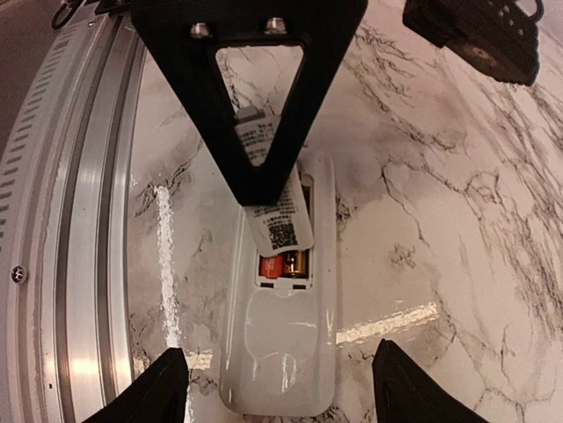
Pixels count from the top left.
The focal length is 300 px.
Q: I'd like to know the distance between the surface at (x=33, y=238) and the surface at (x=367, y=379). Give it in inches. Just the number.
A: 8.1
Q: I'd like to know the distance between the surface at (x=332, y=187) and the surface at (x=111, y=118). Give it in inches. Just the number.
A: 6.4
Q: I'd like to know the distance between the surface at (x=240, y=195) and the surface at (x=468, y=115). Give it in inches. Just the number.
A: 8.2
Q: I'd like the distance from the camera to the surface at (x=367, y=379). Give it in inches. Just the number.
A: 4.9
